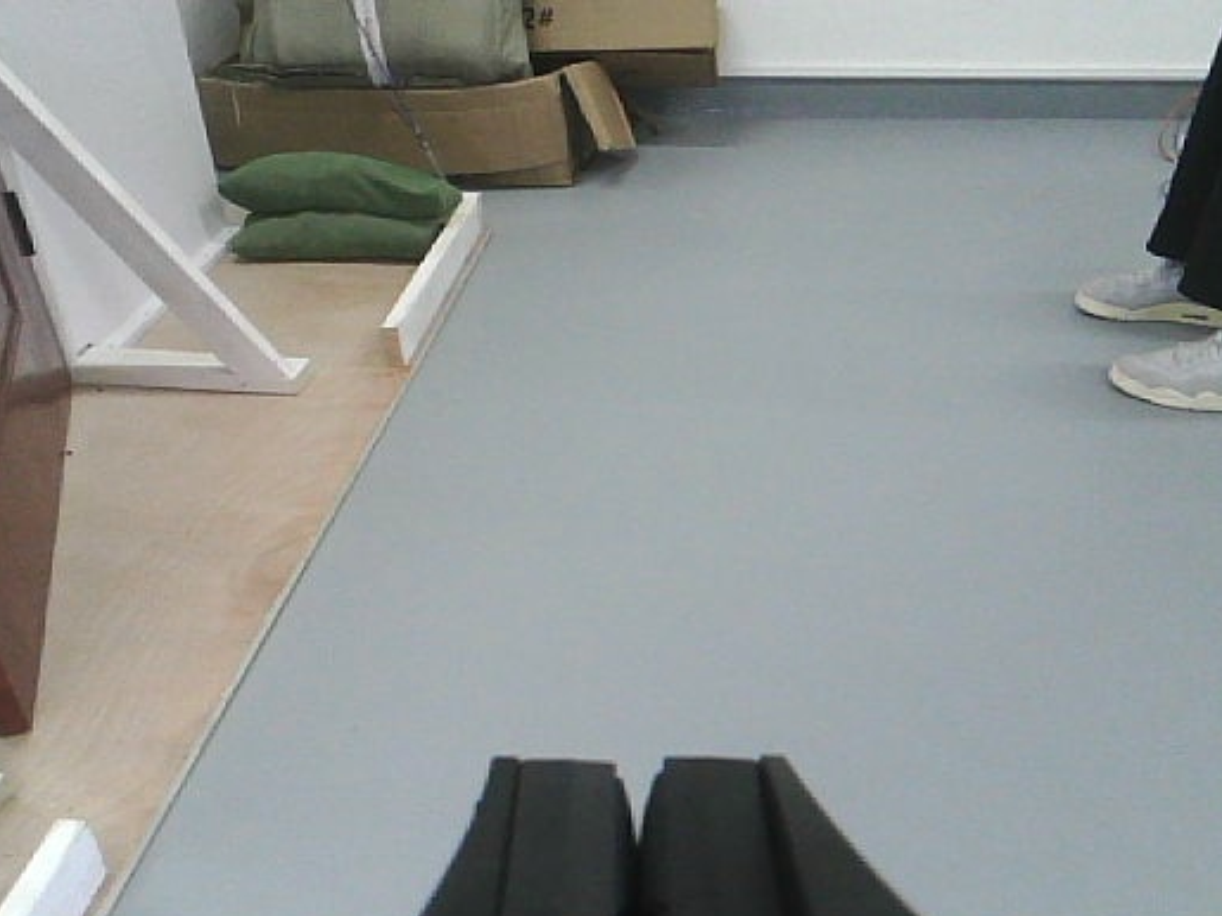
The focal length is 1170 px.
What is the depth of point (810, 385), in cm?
201.4
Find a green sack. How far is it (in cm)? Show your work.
Location: (309, 179)
Edge pixels: (219, 179), (458, 190)
Size in pixels = sqrt((458 - 219)^2 + (190 - 179)^2) = 239 px
Real size ≈ 49.0 cm
Distance = focal length * real size / size in pixels = 1170 * 49.0 / 239 = 239.9 cm
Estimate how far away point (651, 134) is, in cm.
315.6
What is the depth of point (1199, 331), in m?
2.155
